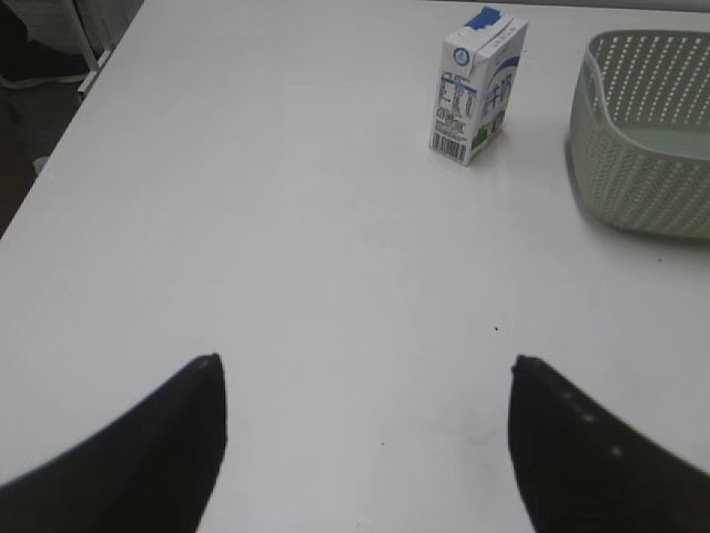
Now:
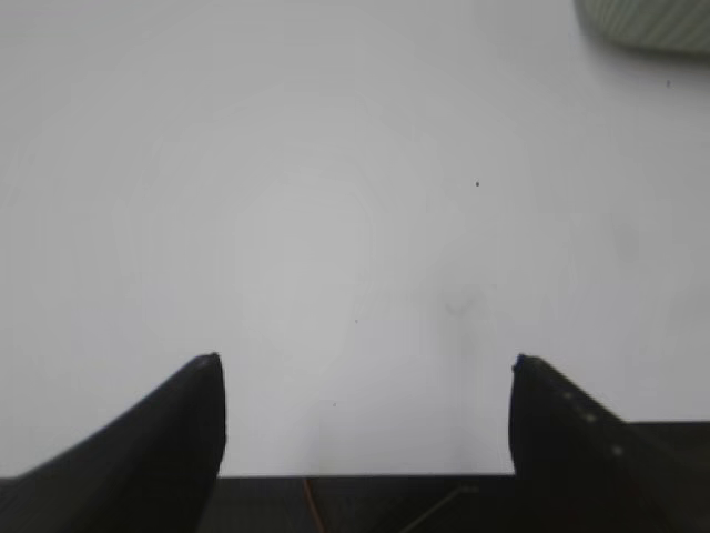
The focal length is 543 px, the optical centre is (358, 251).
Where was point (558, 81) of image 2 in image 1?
[563, 252]
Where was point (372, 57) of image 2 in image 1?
[406, 222]
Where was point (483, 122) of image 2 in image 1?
[499, 279]
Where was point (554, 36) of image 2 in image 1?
[558, 217]
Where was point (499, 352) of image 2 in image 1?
hidden
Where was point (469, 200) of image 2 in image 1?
[489, 343]
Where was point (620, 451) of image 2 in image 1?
on the gripper
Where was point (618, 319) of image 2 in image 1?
hidden
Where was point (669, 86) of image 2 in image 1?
[660, 262]
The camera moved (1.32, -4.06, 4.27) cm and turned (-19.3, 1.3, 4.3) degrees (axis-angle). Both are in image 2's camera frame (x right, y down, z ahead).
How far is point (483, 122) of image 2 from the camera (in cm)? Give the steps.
In image 1: (499, 279)
Lens distortion: small
Corrected for the turn = (499, 279) rotated by (19.3, -1.3, -4.3) degrees = (486, 81)
Parallax in y = 81 - 122 = -41 px
Pixels from centre = 81 - 251 = -170 px
Depth = (focal length · move down - pixels from centre · move ahead) / parallax = (543 · (-4.06) - (-170) · 4.27) / (-41) = (-2204.58 - (-725.9)) / (-41) = -1478.68 / (-41) = 36.1 cm
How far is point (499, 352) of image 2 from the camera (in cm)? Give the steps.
In image 1: hidden, so can't triangulate
Estimated depth ≈ 30.9 cm
